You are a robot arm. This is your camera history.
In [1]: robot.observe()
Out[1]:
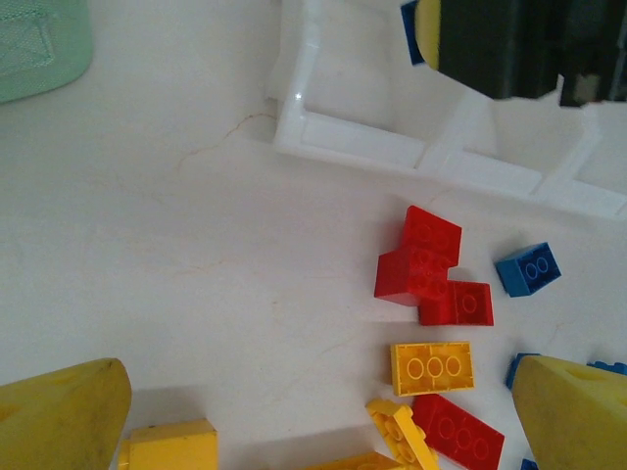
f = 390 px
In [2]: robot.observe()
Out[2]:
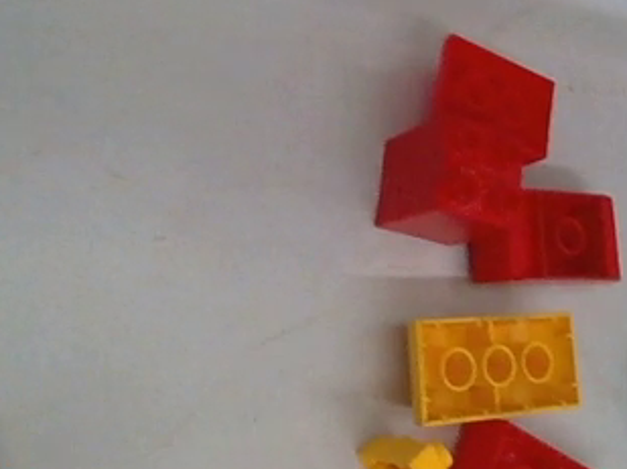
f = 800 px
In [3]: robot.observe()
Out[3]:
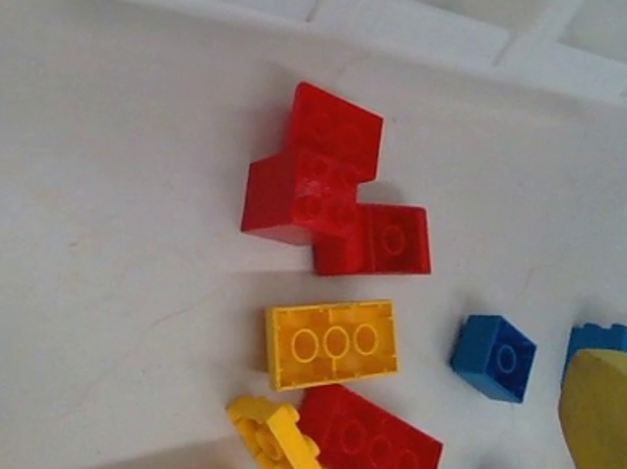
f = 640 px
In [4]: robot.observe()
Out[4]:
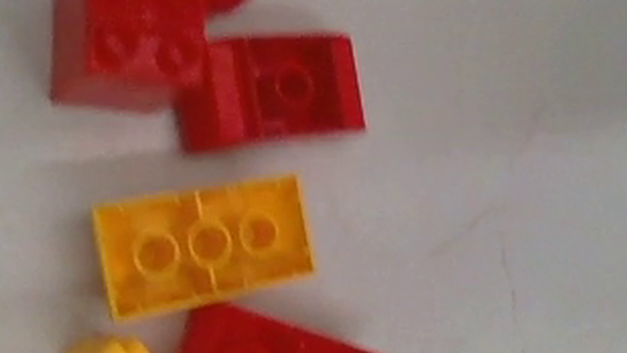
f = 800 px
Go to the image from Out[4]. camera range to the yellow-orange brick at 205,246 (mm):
227
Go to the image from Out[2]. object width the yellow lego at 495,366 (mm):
31
